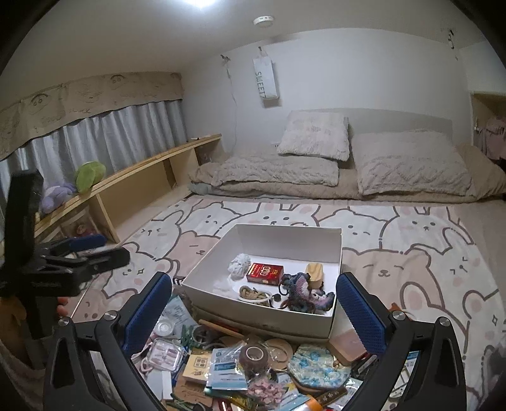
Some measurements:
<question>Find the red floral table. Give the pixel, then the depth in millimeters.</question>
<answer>red floral table not found</answer>
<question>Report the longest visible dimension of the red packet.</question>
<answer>90 millimetres</answer>
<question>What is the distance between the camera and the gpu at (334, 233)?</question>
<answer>not in frame</answer>
